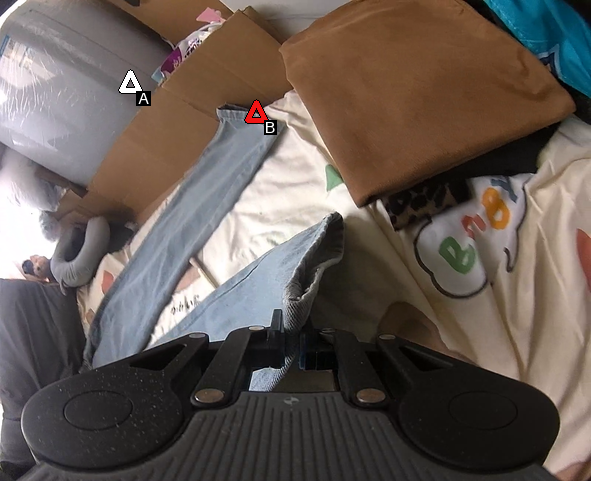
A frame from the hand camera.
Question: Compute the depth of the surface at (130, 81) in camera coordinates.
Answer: Looks like 0.493 metres.

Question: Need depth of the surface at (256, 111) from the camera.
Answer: It's roughly 0.523 metres from the lens.

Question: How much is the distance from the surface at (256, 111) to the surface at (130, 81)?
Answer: I get 0.355 metres.

